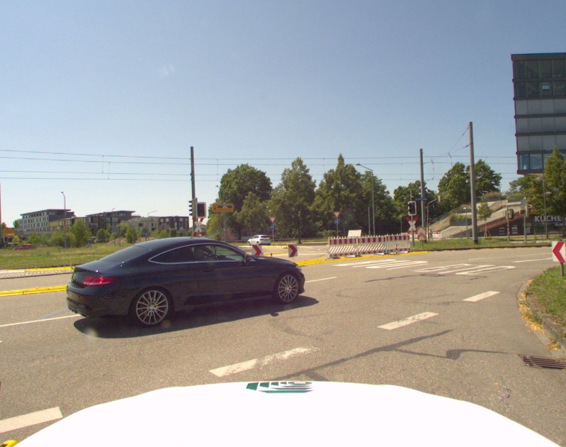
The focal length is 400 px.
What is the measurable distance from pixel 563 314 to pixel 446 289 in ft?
11.6

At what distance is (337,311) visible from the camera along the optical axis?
7.32m

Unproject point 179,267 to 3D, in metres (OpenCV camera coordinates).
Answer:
(-1.75, 0.74, 6.72)

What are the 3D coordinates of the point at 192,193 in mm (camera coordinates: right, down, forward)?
(-7663, -2514, 33703)

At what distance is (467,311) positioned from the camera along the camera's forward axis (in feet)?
23.4

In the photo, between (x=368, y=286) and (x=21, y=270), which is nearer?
(x=368, y=286)

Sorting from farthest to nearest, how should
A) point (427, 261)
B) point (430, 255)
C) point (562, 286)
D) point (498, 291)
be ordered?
point (430, 255) > point (427, 261) > point (498, 291) > point (562, 286)

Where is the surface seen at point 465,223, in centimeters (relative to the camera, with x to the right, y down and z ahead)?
(3076, 1, 6875)

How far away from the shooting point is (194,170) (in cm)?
3389

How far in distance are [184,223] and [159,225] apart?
5635cm

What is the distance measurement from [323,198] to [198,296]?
2027 inches

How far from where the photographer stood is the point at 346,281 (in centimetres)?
1133

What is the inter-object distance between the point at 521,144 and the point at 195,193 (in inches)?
2215

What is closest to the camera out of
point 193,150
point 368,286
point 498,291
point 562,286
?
point 562,286

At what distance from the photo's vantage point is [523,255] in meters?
19.8

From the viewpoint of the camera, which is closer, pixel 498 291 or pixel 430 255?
pixel 498 291

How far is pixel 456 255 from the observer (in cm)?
2013

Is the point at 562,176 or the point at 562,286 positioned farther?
the point at 562,176

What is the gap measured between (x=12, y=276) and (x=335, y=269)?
37.5 feet

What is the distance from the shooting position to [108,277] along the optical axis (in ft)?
19.6

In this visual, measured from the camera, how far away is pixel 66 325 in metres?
5.75

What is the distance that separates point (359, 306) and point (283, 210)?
52125 mm

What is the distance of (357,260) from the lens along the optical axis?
18.2 meters
